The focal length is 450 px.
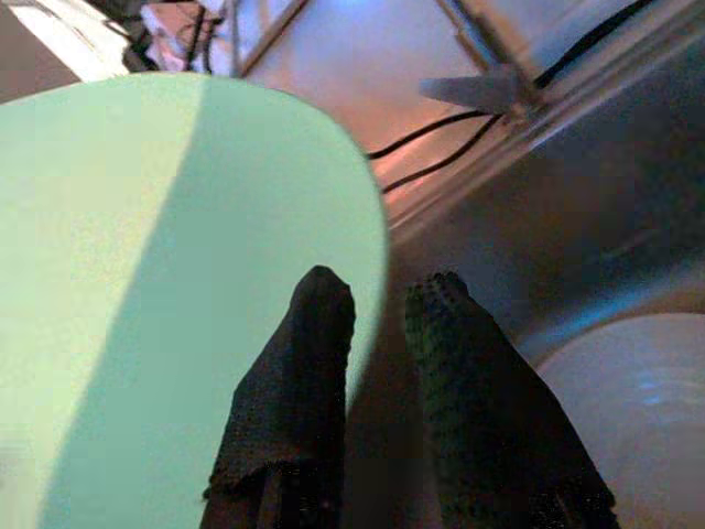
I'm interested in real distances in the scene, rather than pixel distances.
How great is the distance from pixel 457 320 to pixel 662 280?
13.22 inches

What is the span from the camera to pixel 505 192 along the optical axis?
0.34 meters

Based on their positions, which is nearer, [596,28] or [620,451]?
[620,451]

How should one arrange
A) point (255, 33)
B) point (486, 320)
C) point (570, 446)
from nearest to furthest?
point (570, 446) → point (486, 320) → point (255, 33)

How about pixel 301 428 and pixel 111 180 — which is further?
pixel 111 180

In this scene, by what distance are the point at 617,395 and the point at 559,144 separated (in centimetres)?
17.6

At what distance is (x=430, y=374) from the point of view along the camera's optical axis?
0.08 metres

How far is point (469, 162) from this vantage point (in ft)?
1.27

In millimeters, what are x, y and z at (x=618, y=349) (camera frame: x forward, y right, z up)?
(303, 186, -65)

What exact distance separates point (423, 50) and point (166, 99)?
26.8cm

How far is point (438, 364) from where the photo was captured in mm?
76

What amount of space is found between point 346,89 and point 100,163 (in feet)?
0.92

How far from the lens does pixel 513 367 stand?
2.71 inches

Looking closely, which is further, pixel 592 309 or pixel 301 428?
pixel 592 309

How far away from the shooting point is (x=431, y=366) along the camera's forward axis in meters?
0.08

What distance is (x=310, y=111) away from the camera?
0.16 m

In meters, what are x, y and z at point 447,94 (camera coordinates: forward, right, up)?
(0.331, 0.073, 0.122)

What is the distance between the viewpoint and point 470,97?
0.33 meters

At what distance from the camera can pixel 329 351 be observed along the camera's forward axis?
0.243ft

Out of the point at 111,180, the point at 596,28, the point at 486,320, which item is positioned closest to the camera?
the point at 486,320

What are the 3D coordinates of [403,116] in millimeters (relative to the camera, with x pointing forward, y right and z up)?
(427, 51, 136)

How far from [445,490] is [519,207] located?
1.025 ft
